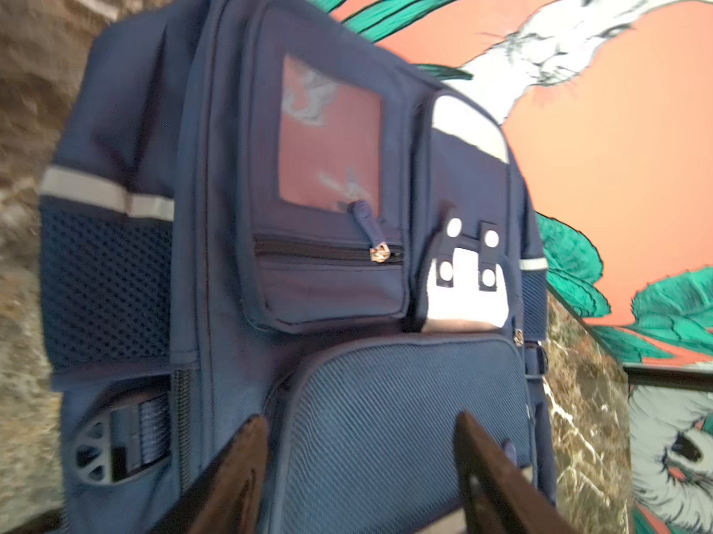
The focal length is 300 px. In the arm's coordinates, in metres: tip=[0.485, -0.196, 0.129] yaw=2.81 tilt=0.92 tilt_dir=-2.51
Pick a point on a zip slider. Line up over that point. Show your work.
Zip slider: pixel (361, 208)
Where the gripper would land: (280, 402)
Offset right in the image ≈ 0.044 m
Offset up in the image ≈ 0.099 m
Image right, in the arm's axes = (cos(yaw), sin(yaw)) = (cos(2.81), sin(2.81)) = (-0.946, 0.326)
Image up, in the arm's axes = (-sin(yaw), cos(yaw)) = (-0.326, -0.946)
Move = offset right × image right + offset up × image up = 0.044 × (-0.946, 0.326) + 0.099 × (-0.326, -0.946) = (-0.074, -0.079) m
New position = tip + move = (0.485, -0.196) + (-0.074, -0.079) = (0.411, -0.275) m
Distance to move = √((-0.074)² + (-0.079)²) = 0.108 m
Lined up already (within 0.02 m)? 0.108 ≥ 0.02, so no
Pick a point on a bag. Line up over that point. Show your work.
Bag: pixel (295, 264)
Where the gripper would land: (280, 402)
Offset right in the image ≈ 0.006 m
Offset up in the image ≈ 0.062 m
Image right, in the arm's axes = (cos(yaw), sin(yaw)) = (cos(2.81), sin(2.81)) = (-0.946, 0.326)
Image up, in the arm's axes = (-sin(yaw), cos(yaw)) = (-0.326, -0.946)
Move = offset right × image right + offset up × image up = 0.006 × (-0.946, 0.326) + 0.062 × (-0.326, -0.946) = (-0.026, -0.057) m
New position = tip + move = (0.485, -0.196) + (-0.026, -0.057) = (0.459, -0.253) m
Distance to move = √((-0.026)² + (-0.057)²) = 0.063 m
Lined up already (within 0.02 m)? 0.063 ≥ 0.02, so no
